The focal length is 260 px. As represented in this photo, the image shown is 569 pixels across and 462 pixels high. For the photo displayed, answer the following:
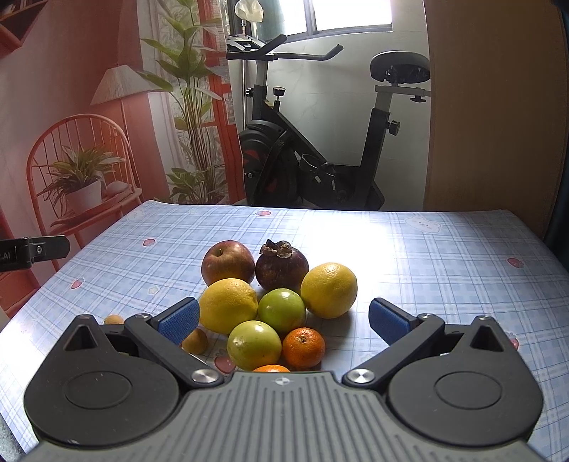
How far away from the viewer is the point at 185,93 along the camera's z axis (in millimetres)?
886

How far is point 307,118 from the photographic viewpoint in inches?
50.94

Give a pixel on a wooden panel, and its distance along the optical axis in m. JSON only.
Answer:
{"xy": [491, 107], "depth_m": 0.348}

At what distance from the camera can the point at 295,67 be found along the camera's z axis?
1.185m

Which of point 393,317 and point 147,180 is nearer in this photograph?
point 393,317

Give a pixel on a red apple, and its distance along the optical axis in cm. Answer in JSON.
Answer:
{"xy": [228, 262], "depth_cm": 28.4}

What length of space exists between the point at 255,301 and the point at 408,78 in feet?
2.675

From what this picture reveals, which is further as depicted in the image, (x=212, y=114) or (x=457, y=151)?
(x=212, y=114)

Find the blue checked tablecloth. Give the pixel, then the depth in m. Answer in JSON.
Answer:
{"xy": [427, 270], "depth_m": 0.307}

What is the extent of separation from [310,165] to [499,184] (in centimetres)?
59.2

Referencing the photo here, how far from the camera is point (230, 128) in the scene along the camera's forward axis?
1095 mm

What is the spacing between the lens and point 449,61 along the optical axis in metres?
0.357

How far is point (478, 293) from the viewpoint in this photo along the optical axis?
255 mm

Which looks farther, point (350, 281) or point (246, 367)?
point (350, 281)

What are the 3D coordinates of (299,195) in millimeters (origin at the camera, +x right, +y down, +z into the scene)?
(78, -192, 1246)

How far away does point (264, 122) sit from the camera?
1130 millimetres

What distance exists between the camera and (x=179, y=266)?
37.6cm

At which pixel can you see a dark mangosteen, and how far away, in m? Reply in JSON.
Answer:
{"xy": [282, 267], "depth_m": 0.281}

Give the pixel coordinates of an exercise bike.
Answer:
[320,153]

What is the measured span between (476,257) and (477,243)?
41mm

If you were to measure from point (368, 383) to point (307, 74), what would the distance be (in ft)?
4.620

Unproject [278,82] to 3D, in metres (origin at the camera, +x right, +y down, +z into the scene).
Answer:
(-0.026, -0.839, 1.280)
